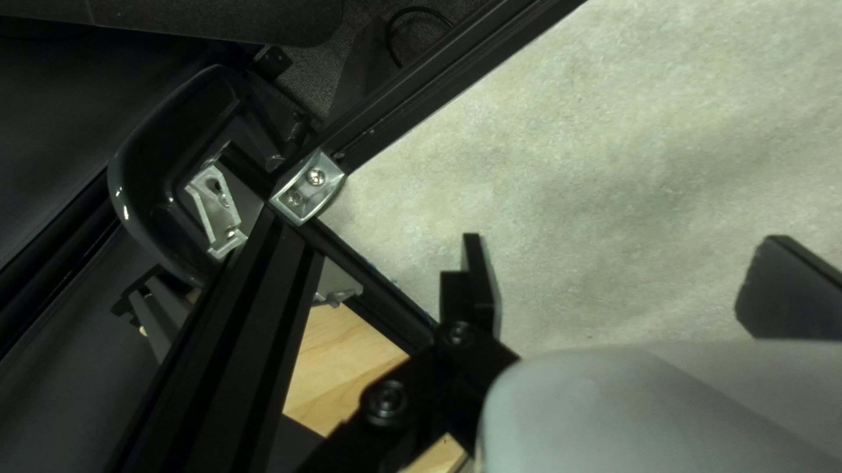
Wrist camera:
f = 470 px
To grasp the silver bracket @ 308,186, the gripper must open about two centimetres.
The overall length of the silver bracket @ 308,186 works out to three centimetres.
